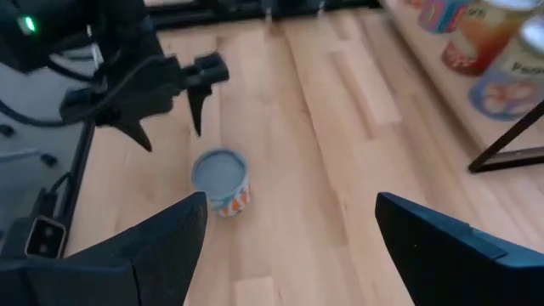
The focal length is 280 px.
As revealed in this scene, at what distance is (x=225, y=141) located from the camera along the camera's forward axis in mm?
403

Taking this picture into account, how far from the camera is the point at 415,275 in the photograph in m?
0.085

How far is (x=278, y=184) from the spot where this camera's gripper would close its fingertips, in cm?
25.4

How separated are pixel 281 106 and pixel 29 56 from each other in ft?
1.004

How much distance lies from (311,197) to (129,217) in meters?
0.229

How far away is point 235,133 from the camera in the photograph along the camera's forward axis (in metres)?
0.412

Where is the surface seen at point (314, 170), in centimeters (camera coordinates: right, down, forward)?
(6.2, 2.1, 37.3)

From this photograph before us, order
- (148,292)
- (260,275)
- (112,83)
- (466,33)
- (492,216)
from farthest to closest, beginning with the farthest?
(466,33) → (492,216) → (260,275) → (112,83) → (148,292)

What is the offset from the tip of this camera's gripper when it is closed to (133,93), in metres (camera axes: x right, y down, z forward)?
(-0.133, -0.074, 0.139)

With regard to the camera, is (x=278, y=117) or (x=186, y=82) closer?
(x=186, y=82)

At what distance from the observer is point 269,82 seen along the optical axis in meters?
0.467

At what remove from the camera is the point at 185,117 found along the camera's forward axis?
431 mm

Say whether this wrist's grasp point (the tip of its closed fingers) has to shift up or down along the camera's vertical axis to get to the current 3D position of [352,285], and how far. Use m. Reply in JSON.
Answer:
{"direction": "down", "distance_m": 0.121}

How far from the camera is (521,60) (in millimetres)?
295

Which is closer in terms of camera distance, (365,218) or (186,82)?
(186,82)

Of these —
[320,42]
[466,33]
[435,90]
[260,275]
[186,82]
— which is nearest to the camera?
[186,82]

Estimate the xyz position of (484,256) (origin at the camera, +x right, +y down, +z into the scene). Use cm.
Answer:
(4.8, 2.2, 6.1)

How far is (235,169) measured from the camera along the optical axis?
0.996 ft

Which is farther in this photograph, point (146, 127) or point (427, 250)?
point (146, 127)

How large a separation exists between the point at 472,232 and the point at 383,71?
455mm

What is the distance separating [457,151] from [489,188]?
0.060 m

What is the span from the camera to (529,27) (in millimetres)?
294

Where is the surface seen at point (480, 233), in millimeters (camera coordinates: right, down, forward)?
(55, 20, 71)

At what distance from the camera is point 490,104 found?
13.45 inches

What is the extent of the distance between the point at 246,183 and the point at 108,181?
0.678 ft

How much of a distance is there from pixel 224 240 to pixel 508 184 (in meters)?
0.366

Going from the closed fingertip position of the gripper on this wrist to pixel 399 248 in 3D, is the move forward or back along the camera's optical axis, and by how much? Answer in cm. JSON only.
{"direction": "back", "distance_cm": 1.7}
